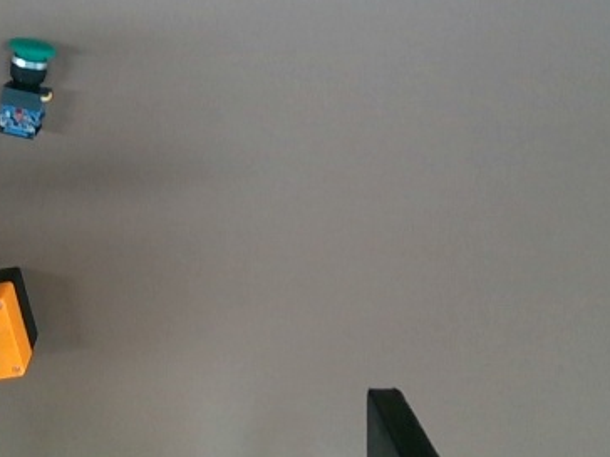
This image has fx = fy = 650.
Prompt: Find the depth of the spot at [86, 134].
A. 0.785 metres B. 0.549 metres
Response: B

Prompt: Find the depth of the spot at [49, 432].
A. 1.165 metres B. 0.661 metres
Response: B

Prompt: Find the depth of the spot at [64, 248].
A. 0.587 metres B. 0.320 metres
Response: A

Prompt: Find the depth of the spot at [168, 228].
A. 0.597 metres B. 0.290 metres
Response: A

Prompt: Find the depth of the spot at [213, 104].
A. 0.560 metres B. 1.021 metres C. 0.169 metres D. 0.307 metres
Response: A

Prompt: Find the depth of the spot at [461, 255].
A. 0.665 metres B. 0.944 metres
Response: A

